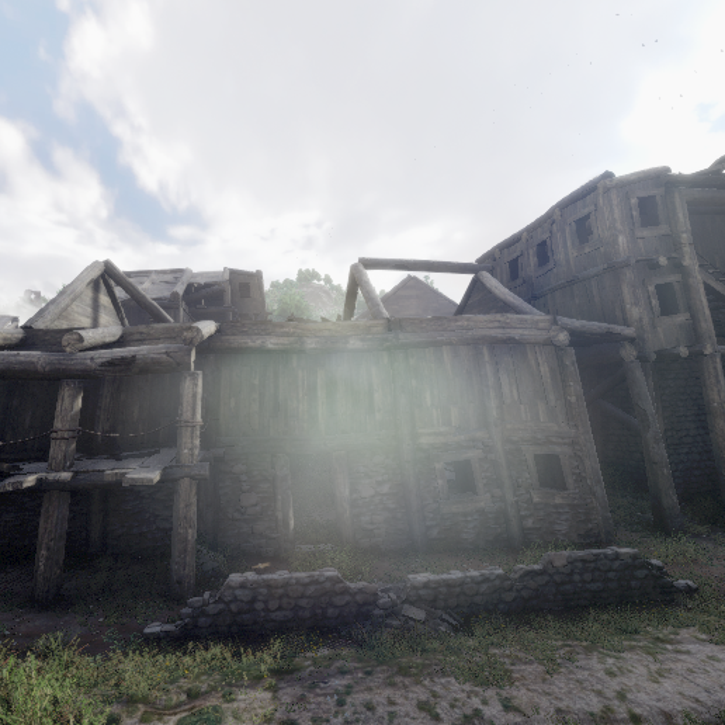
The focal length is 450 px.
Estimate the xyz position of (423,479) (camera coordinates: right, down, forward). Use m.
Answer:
(1.49, 2.90, 11.56)

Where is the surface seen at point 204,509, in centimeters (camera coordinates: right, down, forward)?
(-371, 339, 1052)

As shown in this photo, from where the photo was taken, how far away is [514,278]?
1995cm

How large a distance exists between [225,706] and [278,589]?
2017mm

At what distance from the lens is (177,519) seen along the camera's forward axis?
27.6 feet

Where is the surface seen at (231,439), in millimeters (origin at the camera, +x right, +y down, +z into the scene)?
(-3199, 1825, 10839)

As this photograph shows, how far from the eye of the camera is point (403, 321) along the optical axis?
12.0m

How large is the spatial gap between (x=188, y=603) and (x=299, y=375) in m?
5.62

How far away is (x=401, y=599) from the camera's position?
7.70 meters

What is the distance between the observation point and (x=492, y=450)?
11949 mm

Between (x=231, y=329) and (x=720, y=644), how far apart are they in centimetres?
1059

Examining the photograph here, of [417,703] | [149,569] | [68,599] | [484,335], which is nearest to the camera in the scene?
[417,703]

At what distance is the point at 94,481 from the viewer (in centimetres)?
822

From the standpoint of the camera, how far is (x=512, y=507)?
1175 centimetres

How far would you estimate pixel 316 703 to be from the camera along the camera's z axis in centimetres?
551

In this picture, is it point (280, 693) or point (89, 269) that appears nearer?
point (280, 693)

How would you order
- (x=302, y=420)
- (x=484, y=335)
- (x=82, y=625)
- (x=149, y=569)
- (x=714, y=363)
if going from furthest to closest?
(x=714, y=363) > (x=484, y=335) > (x=302, y=420) > (x=149, y=569) > (x=82, y=625)

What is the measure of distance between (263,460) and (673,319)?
498 inches

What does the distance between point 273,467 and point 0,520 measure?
6.02 m

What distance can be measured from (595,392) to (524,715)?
1187 centimetres

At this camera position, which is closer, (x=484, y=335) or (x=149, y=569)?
(x=149, y=569)

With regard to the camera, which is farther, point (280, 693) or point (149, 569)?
point (149, 569)

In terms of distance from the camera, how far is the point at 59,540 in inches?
318
